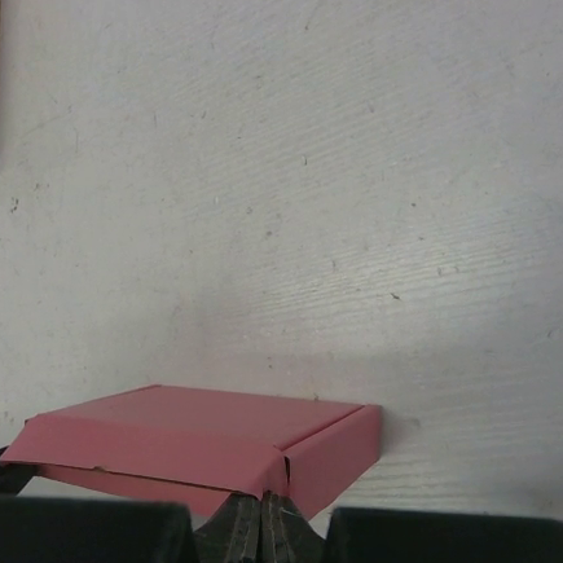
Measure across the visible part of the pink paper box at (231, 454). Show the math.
Actual span ≈ 14.1 cm
Endpoints: (19, 434), (366, 467)
Apparent span = √((366 − 19)² + (467 − 434)²) = 349 px
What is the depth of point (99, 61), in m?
0.319
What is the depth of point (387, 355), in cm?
21.8
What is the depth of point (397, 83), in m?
0.221
